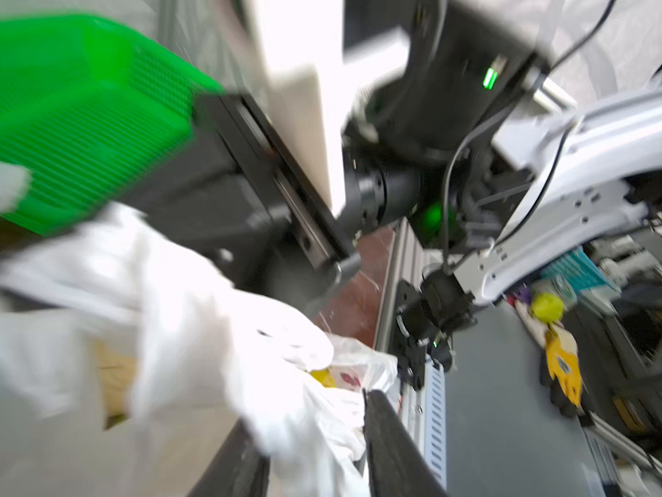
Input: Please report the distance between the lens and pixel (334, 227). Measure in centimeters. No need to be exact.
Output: 11 cm
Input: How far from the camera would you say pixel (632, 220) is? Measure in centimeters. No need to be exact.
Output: 31 cm
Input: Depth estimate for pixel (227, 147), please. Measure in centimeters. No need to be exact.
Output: 11 cm
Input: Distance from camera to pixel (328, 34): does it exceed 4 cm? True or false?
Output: True
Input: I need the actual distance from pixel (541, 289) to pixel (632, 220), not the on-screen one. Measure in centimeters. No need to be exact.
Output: 59 cm
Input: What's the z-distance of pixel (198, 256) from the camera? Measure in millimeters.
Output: 89 mm
